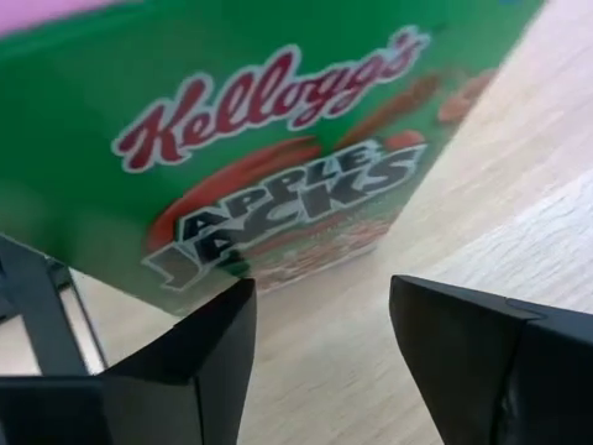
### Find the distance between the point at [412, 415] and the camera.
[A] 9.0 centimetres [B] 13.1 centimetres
B

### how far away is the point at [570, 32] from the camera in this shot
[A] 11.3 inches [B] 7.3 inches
B

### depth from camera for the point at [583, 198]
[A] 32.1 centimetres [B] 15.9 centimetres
B

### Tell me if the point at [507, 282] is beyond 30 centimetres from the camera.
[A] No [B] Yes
A

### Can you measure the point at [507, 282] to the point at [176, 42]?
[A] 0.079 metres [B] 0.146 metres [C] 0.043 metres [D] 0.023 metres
B

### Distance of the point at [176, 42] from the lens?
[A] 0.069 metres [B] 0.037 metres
B

